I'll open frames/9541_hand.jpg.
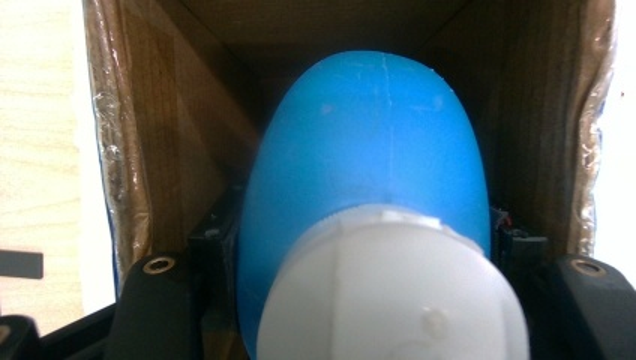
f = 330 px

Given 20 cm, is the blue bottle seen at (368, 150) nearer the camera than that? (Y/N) Y
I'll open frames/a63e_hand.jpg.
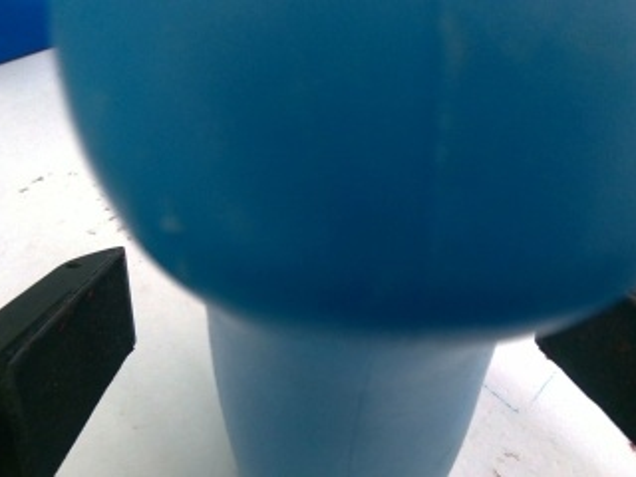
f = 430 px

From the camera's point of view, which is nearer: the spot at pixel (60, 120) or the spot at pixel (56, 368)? the spot at pixel (56, 368)
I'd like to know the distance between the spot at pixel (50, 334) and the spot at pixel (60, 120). 29 cm
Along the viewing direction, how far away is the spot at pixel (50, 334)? 7 cm
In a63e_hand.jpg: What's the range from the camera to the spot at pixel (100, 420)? 16 cm
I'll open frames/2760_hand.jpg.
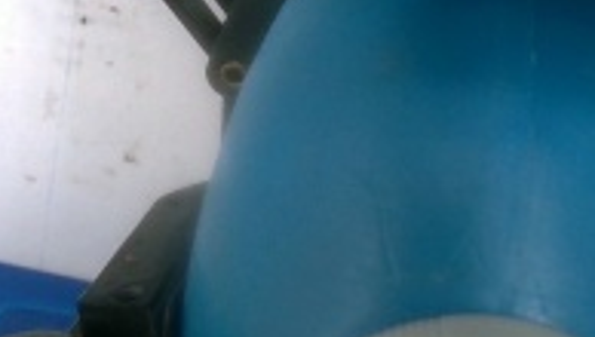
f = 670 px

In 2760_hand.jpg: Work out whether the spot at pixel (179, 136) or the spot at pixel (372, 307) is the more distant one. the spot at pixel (179, 136)
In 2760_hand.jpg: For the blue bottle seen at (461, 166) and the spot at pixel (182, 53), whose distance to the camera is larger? the spot at pixel (182, 53)
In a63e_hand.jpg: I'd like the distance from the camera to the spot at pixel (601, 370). 8 cm
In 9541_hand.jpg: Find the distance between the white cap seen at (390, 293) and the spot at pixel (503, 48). 6 cm
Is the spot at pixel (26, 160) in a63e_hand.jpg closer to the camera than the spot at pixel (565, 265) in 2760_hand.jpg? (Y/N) N
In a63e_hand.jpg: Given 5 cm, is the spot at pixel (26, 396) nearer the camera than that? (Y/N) N
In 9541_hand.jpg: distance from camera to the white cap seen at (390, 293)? 5 cm
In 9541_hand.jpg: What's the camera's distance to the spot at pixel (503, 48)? 8 cm
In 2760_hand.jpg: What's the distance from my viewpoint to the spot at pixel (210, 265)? 8 cm
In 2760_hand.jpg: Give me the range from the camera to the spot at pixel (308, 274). 7 cm
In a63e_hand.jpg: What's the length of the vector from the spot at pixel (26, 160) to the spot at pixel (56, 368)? 25 cm
